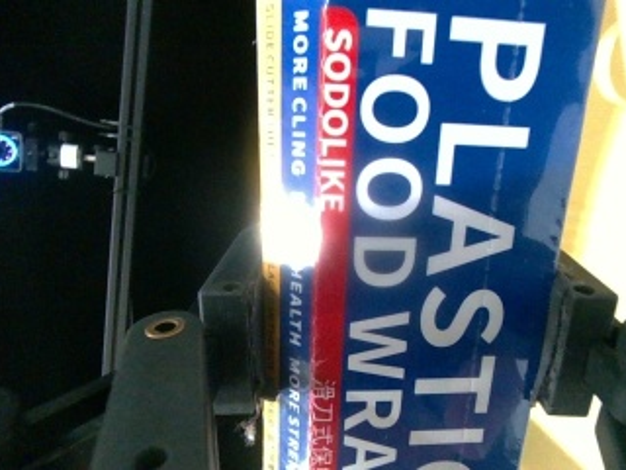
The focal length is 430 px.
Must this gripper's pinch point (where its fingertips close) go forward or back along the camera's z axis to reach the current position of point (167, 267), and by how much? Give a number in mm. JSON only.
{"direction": "forward", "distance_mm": 797}

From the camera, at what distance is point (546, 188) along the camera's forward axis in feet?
0.23

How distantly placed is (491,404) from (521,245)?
33 mm

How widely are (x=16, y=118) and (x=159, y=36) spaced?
292 millimetres

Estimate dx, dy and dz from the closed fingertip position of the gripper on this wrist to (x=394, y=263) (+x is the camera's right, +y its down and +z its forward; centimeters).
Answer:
(-0.3, -0.1, -3.7)

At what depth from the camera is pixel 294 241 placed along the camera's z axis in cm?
7.4

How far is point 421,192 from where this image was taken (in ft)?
0.23

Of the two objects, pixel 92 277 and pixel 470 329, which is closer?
pixel 470 329

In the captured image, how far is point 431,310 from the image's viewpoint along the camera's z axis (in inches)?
3.01

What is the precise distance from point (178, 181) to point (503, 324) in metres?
0.87

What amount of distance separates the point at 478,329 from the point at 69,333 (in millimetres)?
990

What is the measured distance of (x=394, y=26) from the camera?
64 millimetres

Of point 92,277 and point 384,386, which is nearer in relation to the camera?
point 384,386

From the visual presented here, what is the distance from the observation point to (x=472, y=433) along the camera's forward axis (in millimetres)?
83

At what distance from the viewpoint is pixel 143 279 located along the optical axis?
89.8 centimetres

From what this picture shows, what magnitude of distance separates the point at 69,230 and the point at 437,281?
92.4 cm

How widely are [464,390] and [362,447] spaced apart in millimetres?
23

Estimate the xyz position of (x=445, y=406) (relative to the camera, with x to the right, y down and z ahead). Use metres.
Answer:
(0.026, 0.034, 0.082)

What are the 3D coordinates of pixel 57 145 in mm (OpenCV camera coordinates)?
(-472, -166, 822)

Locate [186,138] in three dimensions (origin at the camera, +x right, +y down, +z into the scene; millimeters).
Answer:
(-250, -194, 868)

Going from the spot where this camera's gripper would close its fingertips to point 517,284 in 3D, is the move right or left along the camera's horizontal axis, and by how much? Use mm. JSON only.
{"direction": "right", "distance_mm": 21}

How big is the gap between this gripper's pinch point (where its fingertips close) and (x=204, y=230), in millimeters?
843

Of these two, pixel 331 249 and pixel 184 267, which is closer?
pixel 331 249

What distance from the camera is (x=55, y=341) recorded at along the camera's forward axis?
0.89 m

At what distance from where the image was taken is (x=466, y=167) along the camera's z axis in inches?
2.75
